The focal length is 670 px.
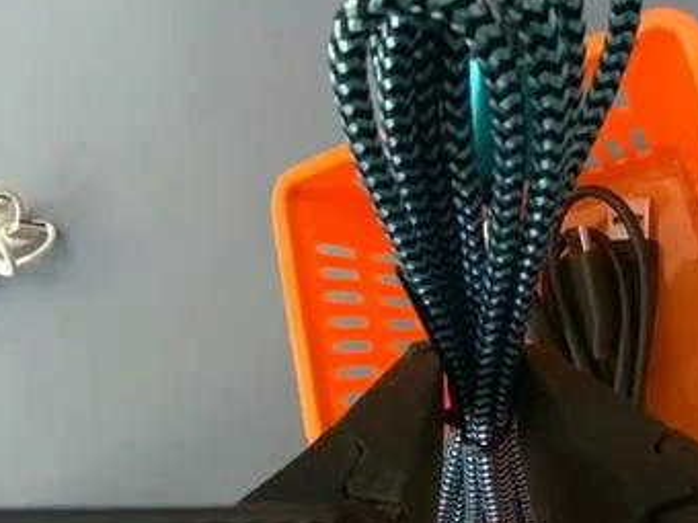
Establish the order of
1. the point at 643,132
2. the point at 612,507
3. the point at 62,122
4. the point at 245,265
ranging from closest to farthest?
the point at 612,507 < the point at 643,132 < the point at 245,265 < the point at 62,122

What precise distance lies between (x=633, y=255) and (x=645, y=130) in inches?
1.35

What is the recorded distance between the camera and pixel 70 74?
0.35 metres

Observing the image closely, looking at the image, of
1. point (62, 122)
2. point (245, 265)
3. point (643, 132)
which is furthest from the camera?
point (62, 122)

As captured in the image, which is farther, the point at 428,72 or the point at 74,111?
the point at 74,111

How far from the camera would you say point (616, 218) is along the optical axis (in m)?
0.18

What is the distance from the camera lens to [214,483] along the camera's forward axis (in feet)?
0.89

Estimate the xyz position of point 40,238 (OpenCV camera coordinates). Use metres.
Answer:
(-0.149, -0.011, 0.339)

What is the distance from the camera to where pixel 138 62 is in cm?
32.6

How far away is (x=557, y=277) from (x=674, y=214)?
0.04 meters

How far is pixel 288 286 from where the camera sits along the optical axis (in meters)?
0.18

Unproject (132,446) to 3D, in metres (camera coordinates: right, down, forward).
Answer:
(-0.093, 0.080, 0.300)

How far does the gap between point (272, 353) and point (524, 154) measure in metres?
0.20

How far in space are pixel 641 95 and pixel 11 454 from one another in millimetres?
330

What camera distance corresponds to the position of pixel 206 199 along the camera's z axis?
29.2 cm

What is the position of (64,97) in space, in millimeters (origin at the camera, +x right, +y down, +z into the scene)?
(-144, -84, 355)

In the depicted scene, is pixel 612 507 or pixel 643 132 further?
pixel 643 132

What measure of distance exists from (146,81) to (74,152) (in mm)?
56

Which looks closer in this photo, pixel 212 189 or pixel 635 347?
pixel 635 347

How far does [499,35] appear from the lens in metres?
0.07

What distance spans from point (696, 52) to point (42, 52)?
0.34 meters

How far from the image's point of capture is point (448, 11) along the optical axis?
2.65 inches

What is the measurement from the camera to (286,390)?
10.18 inches
